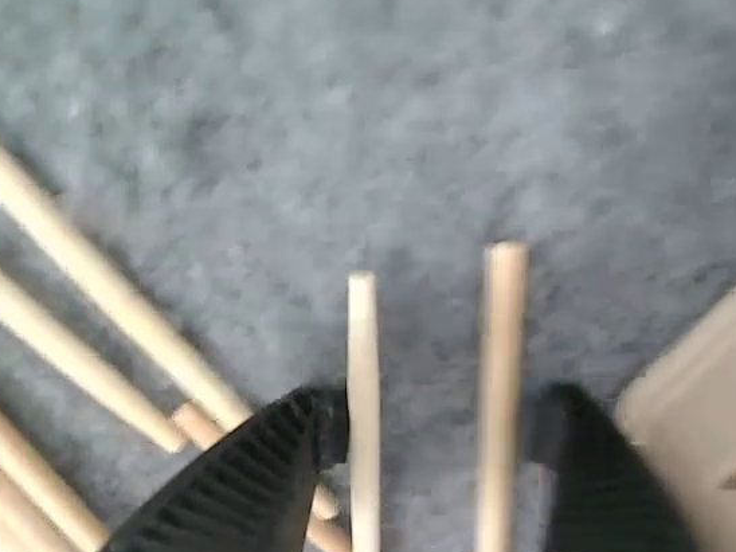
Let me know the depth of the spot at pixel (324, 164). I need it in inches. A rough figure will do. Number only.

4

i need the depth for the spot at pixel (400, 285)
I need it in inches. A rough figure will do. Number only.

4

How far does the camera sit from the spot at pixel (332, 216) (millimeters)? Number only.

105

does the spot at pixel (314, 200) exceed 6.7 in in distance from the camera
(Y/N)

N

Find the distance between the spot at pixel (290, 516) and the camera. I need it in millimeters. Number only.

94

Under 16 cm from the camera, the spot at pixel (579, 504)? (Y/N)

Y

